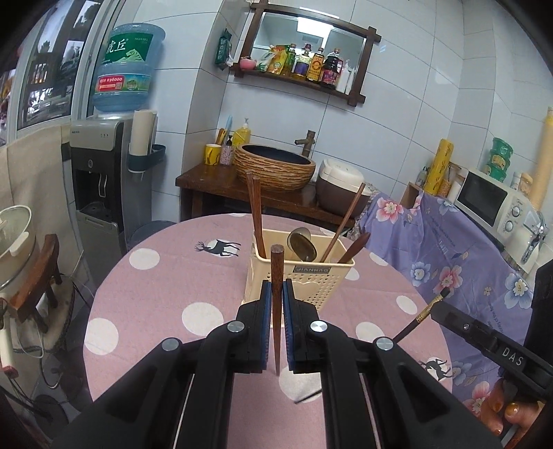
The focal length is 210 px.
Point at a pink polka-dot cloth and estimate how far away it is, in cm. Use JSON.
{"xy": [181, 284], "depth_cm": 37.0}
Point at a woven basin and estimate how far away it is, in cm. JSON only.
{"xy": [281, 170], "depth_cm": 82.7}
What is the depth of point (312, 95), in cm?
102.0
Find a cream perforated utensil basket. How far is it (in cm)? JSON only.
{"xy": [315, 281], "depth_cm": 29.0}
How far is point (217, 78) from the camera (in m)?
0.845
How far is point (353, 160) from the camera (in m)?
1.197
